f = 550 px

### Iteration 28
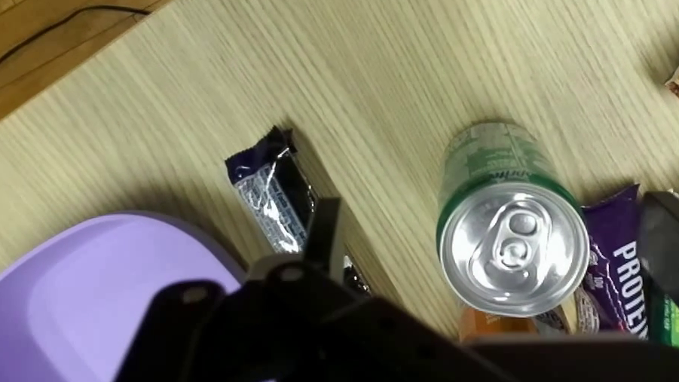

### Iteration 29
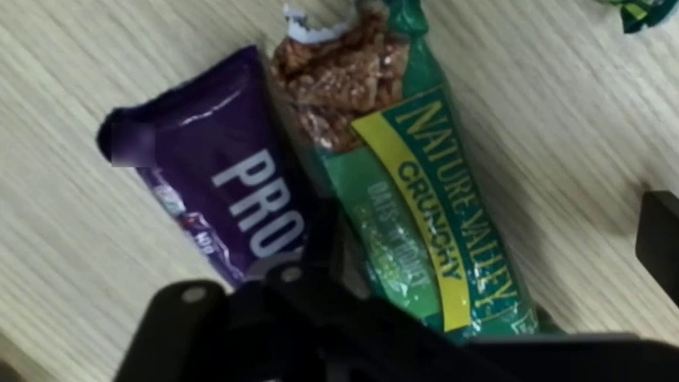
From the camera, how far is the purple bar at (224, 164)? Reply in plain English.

Along the camera's viewing axis, the purple bar at (224, 164) is 0.148 m out.

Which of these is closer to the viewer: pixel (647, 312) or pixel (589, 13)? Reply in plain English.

In the depth comparison of pixel (647, 312) and pixel (589, 13), the closer one is pixel (589, 13).

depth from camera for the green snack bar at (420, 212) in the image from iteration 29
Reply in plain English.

Looking through the camera, the green snack bar at (420, 212) in the image from iteration 29 is about 0.144 m away.

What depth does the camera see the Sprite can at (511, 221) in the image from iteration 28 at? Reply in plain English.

The estimated depth of the Sprite can at (511, 221) in the image from iteration 28 from the camera is 0.196 m.

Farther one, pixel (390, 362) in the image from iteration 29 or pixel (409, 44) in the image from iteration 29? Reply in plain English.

Between pixel (390, 362) in the image from iteration 29 and pixel (409, 44) in the image from iteration 29, the object deeper in the scene is pixel (409, 44) in the image from iteration 29.

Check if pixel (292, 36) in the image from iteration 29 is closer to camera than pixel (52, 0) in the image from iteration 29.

yes

